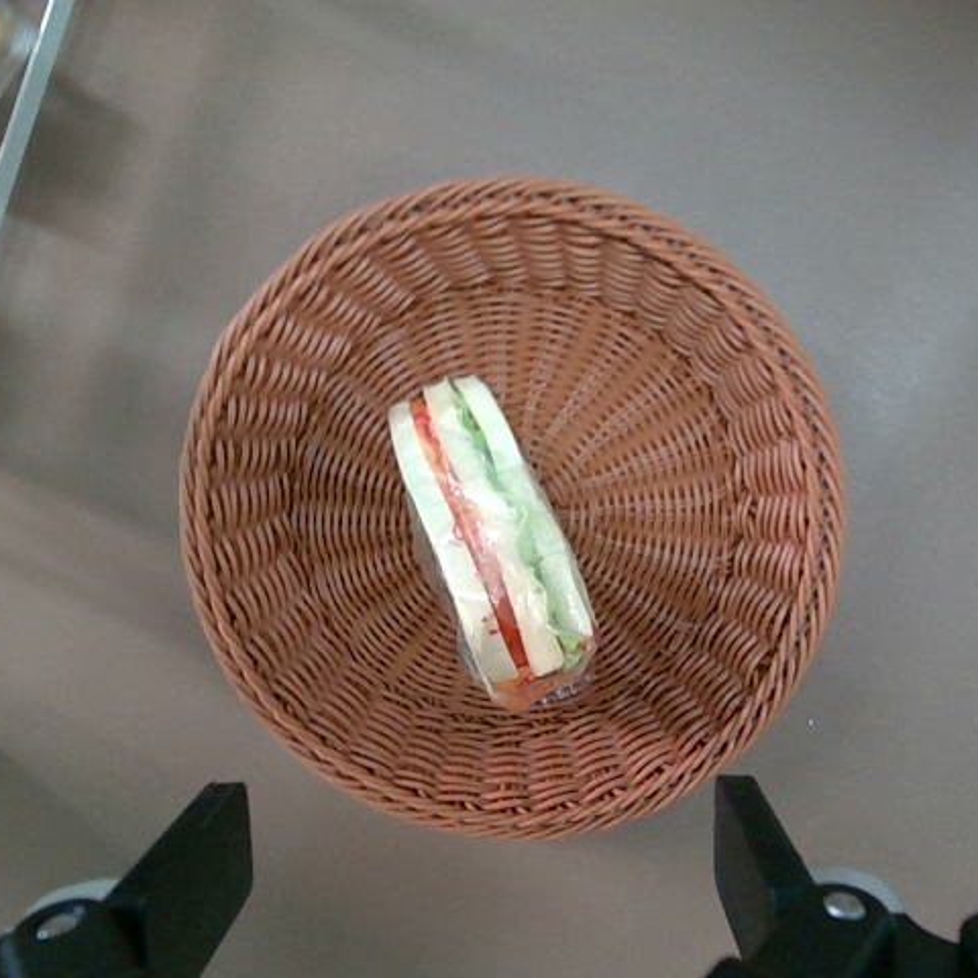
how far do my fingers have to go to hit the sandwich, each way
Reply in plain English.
The fingertips need to go 0.1 centimetres to the right, 0.6 centimetres up and 14.0 centimetres forward.
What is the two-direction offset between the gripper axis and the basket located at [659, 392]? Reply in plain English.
7.2 centimetres to the right and 6.7 centimetres up should do it.
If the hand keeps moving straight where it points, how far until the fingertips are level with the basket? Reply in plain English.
Around 22.9 centimetres to go.
